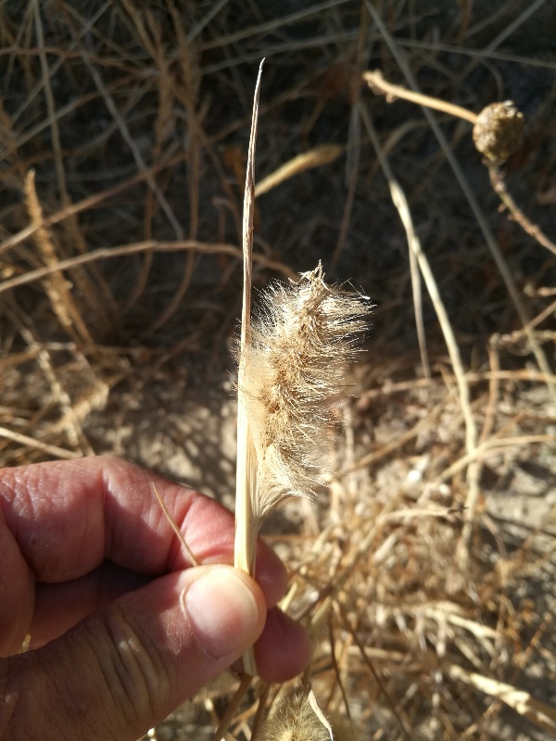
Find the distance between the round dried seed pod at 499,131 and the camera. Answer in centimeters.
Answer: 19.8 centimeters
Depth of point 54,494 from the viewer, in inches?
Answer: 9.1 inches
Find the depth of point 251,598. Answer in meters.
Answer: 0.203 meters
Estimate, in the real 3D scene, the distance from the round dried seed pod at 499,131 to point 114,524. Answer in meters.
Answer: 0.147 meters
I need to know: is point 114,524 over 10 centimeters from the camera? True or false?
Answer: True
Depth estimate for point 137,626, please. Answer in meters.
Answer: 0.198 meters
